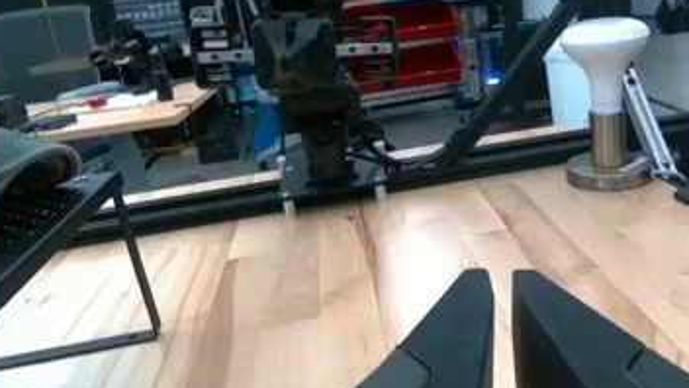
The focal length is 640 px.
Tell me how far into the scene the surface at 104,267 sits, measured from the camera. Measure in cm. About 70.3 centimetres
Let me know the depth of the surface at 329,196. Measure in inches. About 29.9 inches
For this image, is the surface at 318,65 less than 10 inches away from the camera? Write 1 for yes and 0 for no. 0
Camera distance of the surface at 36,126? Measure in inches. About 90.0 inches
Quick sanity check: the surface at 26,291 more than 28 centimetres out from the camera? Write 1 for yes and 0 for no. 1
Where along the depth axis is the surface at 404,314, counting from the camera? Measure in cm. About 49.3 centimetres
